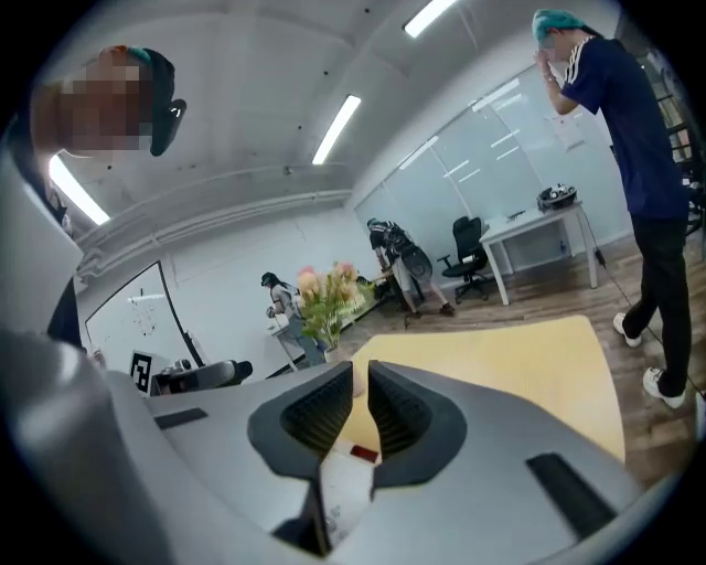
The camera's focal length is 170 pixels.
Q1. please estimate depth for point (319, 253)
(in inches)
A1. 137.2 in.

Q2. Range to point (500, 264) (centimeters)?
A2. 209.2 cm.

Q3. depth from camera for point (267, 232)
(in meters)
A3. 3.028 m.

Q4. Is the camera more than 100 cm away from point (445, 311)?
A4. Yes.

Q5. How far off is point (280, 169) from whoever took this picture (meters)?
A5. 2.897 m.

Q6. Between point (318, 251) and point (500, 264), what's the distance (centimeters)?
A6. 334.2 cm.

